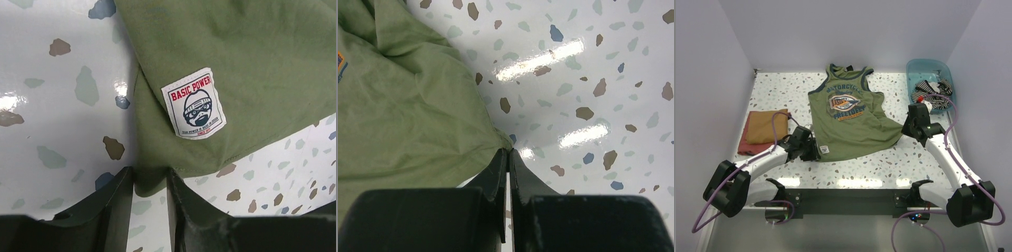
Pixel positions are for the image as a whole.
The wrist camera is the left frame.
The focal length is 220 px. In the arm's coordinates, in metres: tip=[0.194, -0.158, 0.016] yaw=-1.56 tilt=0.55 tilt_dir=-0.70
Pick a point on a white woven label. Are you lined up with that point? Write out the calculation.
White woven label: pixel (194, 103)
Where the gripper would land: (149, 171)
Error right in the image: about 0.026 m
Error up in the image: about 0.048 m
Image right, in the arm's axes = (cos(yaw), sin(yaw)) = (cos(-1.56), sin(-1.56)) = (0.011, -1.000)
Image up, in the arm's axes = (-sin(yaw), cos(yaw)) = (1.000, 0.011)
Move = error right * image right + error up * image up = 0.026 * (0.011, -1.000) + 0.048 * (1.000, 0.011) = (0.048, -0.025) m
New position = tip + move = (0.194, -0.158) + (0.048, -0.025) = (0.242, -0.183) m
Length of the move = sqrt(0.048^2 + (-0.025)^2) = 0.054 m
Lined up (within 0.02 m)? 0.054 >= 0.02, so no
